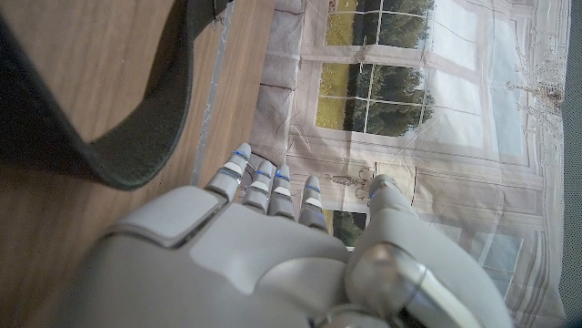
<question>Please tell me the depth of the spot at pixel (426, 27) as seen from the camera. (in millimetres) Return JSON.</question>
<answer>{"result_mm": 485}</answer>
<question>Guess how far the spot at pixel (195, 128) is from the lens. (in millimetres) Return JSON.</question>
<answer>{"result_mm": 200}</answer>
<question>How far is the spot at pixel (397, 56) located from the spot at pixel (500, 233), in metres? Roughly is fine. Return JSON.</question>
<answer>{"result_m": 0.48}</answer>
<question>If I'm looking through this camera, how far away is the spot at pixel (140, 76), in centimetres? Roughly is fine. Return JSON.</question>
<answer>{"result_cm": 12}</answer>
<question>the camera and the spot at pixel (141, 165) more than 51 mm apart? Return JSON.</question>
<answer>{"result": true}</answer>
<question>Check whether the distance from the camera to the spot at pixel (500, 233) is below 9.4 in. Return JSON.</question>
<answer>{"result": false}</answer>
